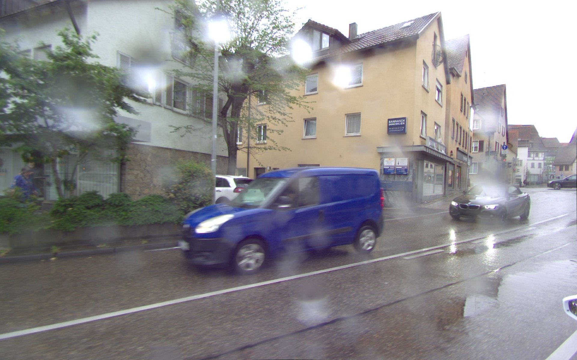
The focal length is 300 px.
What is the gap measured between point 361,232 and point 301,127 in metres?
14.7

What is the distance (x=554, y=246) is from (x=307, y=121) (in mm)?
15095

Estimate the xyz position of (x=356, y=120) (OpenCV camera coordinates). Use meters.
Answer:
(3.99, -3.57, 17.93)

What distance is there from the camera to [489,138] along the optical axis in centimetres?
4345

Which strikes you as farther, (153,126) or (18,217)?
(153,126)

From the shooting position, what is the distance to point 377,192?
21.6ft

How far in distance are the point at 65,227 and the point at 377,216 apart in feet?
22.0

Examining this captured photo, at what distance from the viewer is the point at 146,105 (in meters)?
11.7

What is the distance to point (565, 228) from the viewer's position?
965 cm

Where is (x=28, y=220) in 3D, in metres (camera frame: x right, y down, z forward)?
(-5.33, 0.76, 6.02)

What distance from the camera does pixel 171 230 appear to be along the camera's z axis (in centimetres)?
738

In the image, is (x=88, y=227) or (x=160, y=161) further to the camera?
(x=160, y=161)

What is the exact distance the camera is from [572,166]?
68439 mm

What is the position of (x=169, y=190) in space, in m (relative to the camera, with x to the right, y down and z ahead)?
(-3.08, 0.21, 7.54)

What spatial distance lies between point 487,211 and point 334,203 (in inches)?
327

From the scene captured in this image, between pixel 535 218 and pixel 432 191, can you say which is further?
pixel 432 191

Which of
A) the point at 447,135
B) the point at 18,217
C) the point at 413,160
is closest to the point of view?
the point at 18,217

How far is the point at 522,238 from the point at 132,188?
12.8 m

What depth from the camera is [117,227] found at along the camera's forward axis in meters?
6.79

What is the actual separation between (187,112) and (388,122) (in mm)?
10470

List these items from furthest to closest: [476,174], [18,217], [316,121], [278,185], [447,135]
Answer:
[476,174] > [447,135] > [316,121] > [18,217] > [278,185]

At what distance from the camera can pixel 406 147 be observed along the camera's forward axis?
15682 mm

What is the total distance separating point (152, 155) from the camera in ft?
39.9
